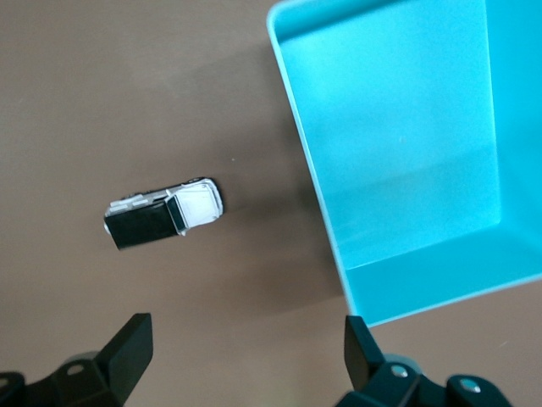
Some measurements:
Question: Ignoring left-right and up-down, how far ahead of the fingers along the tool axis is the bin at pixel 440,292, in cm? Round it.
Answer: 18

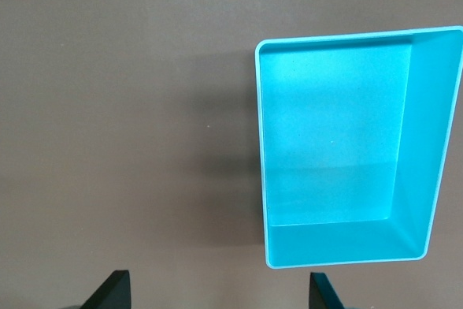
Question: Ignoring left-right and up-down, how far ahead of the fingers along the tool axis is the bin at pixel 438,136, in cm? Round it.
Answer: 24

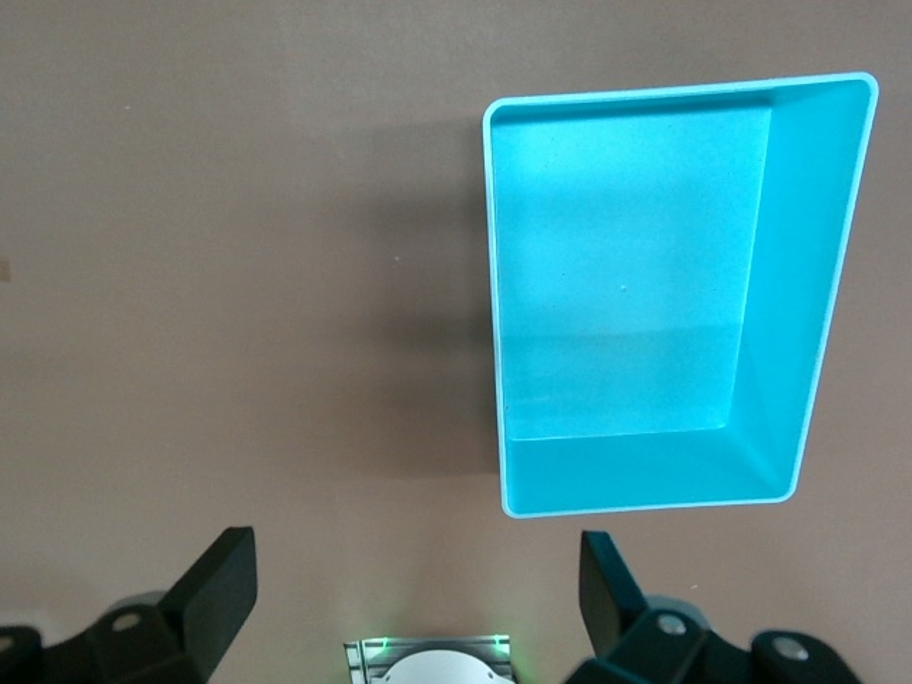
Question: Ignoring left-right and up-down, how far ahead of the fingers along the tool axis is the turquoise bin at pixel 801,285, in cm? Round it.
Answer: 25

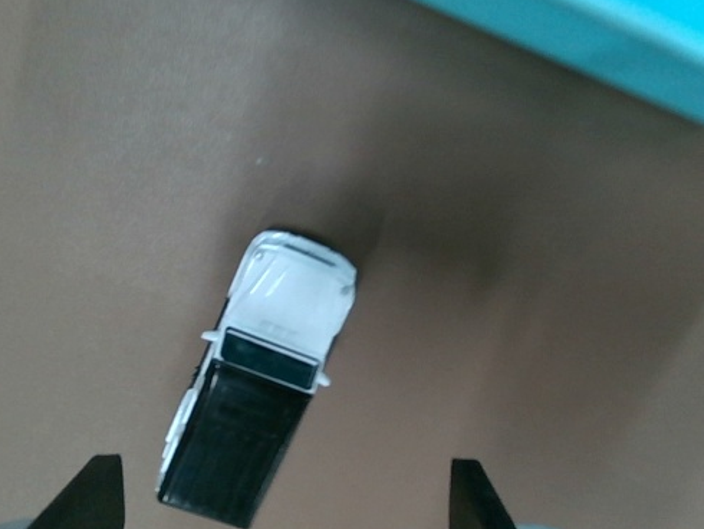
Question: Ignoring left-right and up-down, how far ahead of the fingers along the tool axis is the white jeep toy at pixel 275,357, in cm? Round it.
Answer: 6

